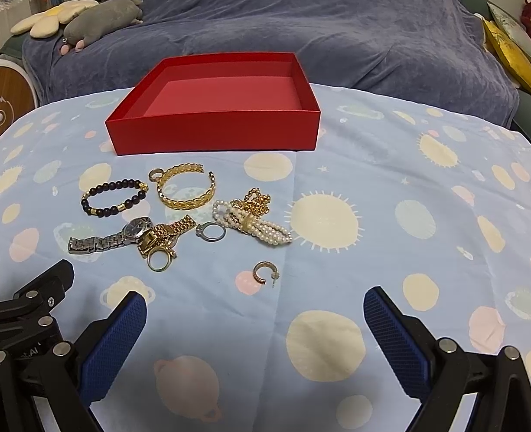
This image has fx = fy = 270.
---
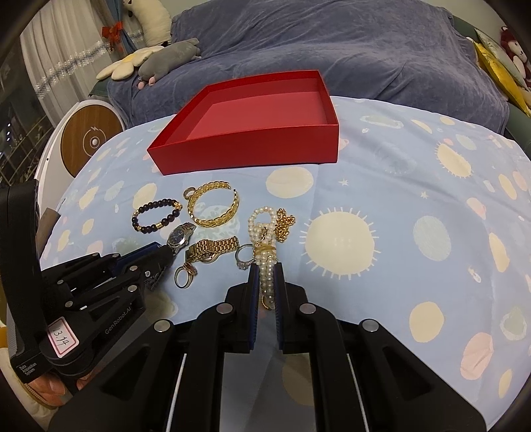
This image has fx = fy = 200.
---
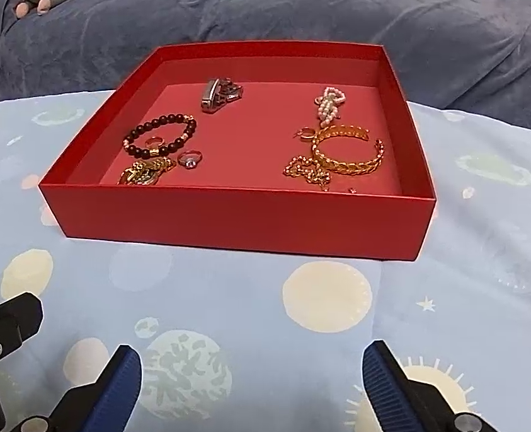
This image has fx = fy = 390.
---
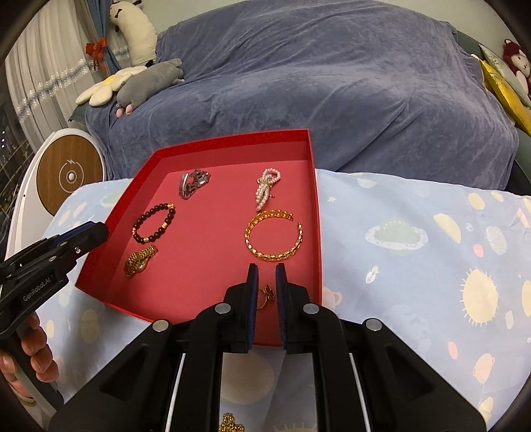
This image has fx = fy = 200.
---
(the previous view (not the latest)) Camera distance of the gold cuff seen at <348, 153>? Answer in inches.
12.0
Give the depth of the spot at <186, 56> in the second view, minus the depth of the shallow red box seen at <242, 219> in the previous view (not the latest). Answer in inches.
27.1
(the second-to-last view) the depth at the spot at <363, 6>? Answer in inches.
27.9
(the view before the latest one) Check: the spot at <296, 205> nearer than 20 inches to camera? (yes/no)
Yes
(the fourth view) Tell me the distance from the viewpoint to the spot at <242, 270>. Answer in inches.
7.3
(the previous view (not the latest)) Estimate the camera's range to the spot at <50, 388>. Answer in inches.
6.8
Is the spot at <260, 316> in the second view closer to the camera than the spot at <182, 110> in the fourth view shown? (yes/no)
Yes
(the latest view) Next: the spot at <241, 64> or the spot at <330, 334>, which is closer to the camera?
spot at <330, 334>
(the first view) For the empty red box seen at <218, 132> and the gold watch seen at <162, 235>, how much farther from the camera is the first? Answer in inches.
2.7
